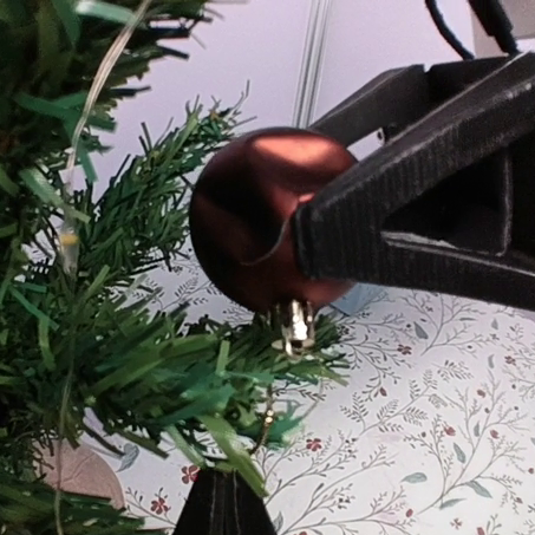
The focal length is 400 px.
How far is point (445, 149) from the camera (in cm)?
6.8
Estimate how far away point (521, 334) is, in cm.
46.4
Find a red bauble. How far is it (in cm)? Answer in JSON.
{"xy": [272, 170], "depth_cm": 8.0}
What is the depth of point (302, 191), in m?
0.078
